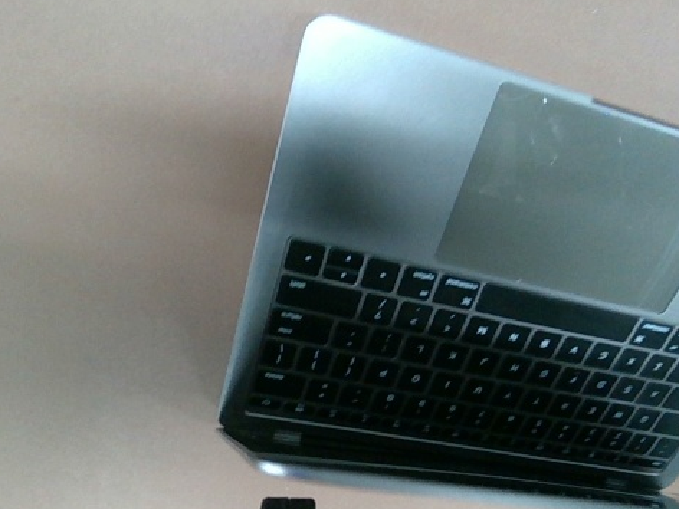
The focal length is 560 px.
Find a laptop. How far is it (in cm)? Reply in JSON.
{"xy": [511, 294], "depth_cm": 28.2}
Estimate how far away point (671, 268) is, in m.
0.28
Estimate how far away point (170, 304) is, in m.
0.27
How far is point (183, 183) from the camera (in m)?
0.25
